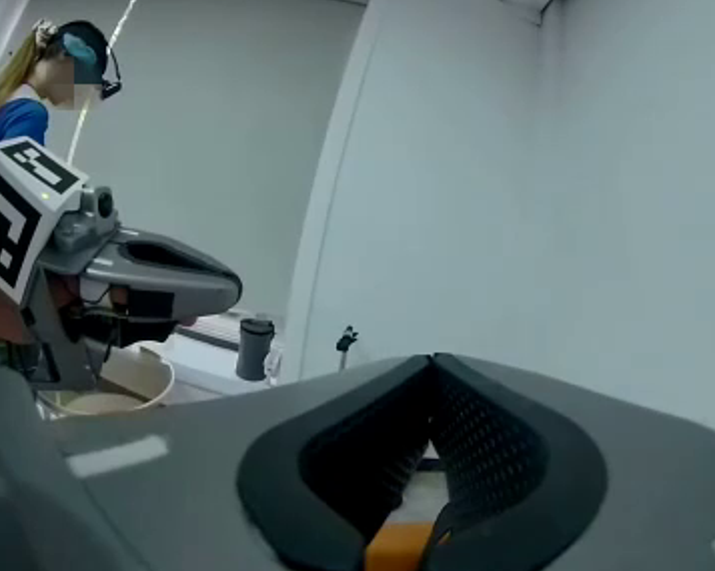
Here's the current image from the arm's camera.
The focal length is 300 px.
Q1. Is it more than 100 cm from the camera to the surface at (523, 315)?
A1. Yes.

Q2. Is the separation between the surface at (561, 271) and the camera under 200 cm?
A2. Yes.

Q3. Distance of the surface at (621, 175) from the lens in cm?
A3. Along the camera's viewing axis, the surface at (621, 175) is 72.1 cm out.

